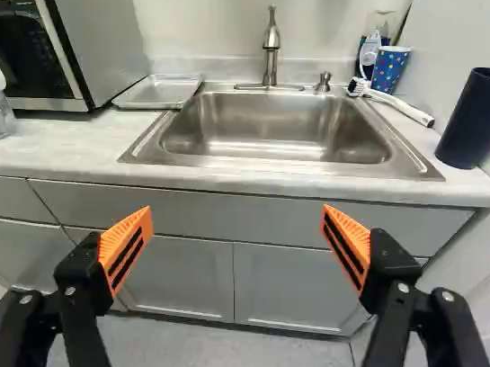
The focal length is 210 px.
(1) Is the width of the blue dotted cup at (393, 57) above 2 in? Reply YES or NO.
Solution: YES
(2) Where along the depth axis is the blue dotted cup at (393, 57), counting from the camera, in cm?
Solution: ~62.7 cm
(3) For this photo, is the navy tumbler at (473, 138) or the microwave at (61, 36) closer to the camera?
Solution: the navy tumbler
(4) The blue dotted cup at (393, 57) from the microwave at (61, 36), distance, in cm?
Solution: ~87.4 cm
